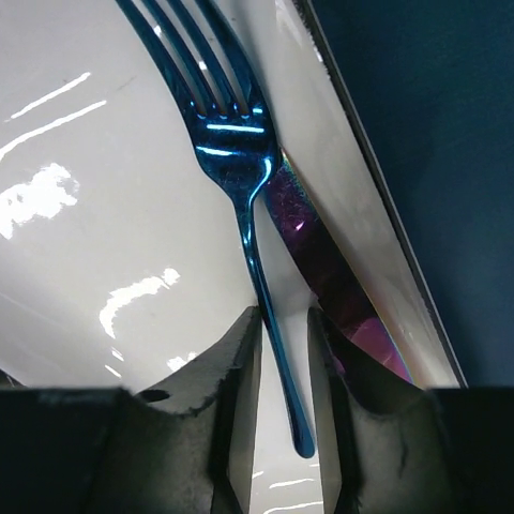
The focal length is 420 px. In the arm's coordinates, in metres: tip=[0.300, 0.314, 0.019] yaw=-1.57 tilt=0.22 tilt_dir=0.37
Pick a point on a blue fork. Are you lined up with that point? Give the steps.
Blue fork: pixel (233, 138)
Going straight down, the gripper lands at: (284, 316)
Gap right in the picture ≈ -0.012 m
Gap up in the picture ≈ 0.066 m
Picture right, in the arm's axes = (cos(yaw), sin(yaw)) = (cos(-1.57), sin(-1.57)) = (0.001, -1.000)
Picture up, in the arm's axes = (-sin(yaw), cos(yaw)) = (1.000, 0.001)
Move = gap right · picture right + gap up · picture up = -0.012 · (0.001, -1.000) + 0.066 · (1.000, 0.001) = (0.066, 0.012) m
New position = tip + move = (0.300, 0.314) + (0.066, 0.012) = (0.366, 0.326) m
Length of the move = √(0.066² + 0.012²) = 0.067 m
Lined up (within 0.02 m)? 0.067 ≥ 0.02, so no
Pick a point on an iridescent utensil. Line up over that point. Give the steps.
Iridescent utensil: pixel (321, 262)
Going straight down, the gripper lands at: (284, 316)
Gap right in the picture ≈ 0.013 m
Gap up in the picture ≈ 0.025 m
Picture right, in the arm's axes = (cos(yaw), sin(yaw)) = (cos(-1.57), sin(-1.57)) = (0.001, -1.000)
Picture up, in the arm's axes = (-sin(yaw), cos(yaw)) = (1.000, 0.001)
Move = gap right · picture right + gap up · picture up = 0.013 · (0.001, -1.000) + 0.025 · (1.000, 0.001) = (0.025, -0.013) m
New position = tip + move = (0.300, 0.314) + (0.025, -0.013) = (0.325, 0.301) m
Length of the move = √(0.025² + (-0.013)²) = 0.028 m
Lined up before moving (within 0.02 m)? 0.028 ≥ 0.02, so no
